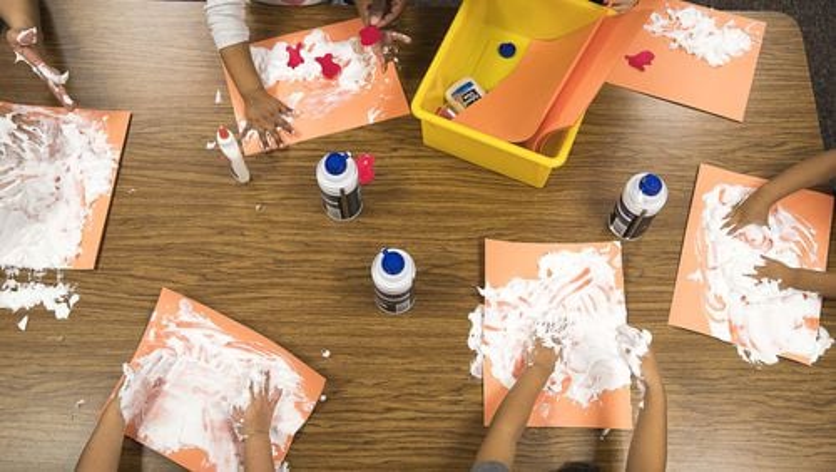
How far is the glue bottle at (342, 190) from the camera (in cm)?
86.0
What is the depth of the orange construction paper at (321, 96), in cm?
102.9
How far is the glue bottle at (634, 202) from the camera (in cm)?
86.4
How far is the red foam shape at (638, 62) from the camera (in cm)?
105.2
